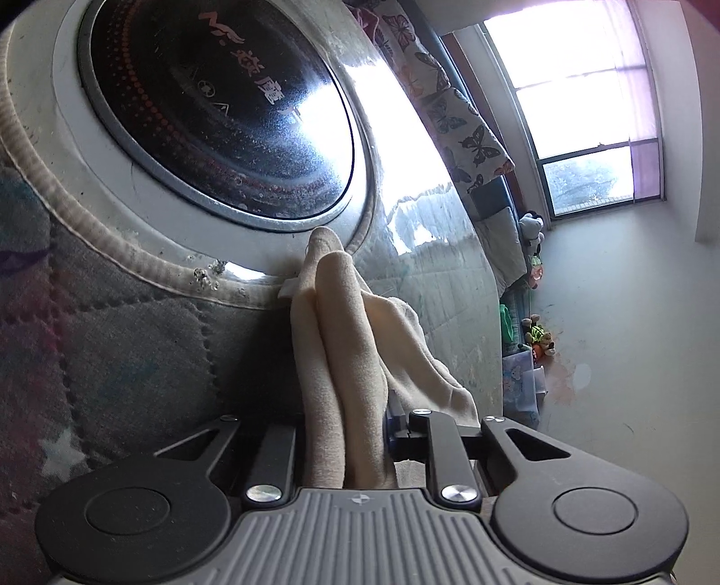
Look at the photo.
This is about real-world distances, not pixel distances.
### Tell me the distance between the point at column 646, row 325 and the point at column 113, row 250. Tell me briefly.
I'd say 2.688 m.

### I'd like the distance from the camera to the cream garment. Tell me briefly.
The cream garment sits about 0.116 m away.

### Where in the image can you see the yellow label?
I can't spot any yellow label.

